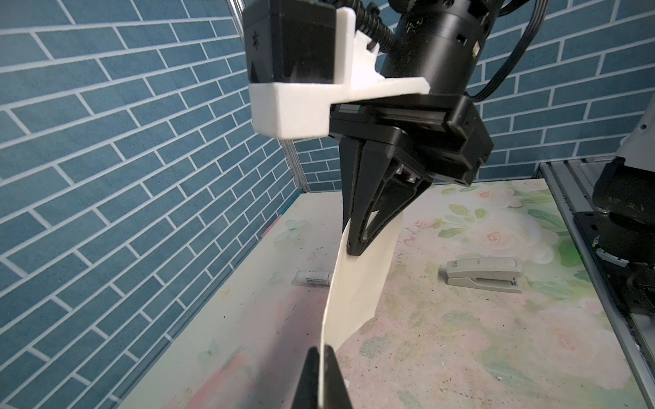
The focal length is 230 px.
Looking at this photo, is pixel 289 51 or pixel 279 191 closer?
pixel 289 51

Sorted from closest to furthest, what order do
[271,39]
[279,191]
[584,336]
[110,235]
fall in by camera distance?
[271,39]
[584,336]
[110,235]
[279,191]

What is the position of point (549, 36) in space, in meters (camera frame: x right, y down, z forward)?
(0.459, -0.348, 0.458)

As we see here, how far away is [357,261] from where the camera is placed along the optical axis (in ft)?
0.625

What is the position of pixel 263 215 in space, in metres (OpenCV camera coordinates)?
(-0.190, -0.026, 0.789)

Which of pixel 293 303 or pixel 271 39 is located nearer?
pixel 271 39

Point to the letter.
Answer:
[354, 293]

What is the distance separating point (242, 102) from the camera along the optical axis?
701mm

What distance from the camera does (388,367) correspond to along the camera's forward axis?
1.112ft

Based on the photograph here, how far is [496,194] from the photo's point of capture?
0.554m

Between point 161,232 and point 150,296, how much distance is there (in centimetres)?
13.2

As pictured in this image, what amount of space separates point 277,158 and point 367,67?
2.461 ft

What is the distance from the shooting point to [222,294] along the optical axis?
58.8 cm

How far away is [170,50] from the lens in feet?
1.732

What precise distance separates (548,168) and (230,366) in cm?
82.7

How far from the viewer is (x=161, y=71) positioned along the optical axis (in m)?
0.512

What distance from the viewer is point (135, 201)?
0.480 m

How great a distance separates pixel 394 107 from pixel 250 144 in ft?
2.203
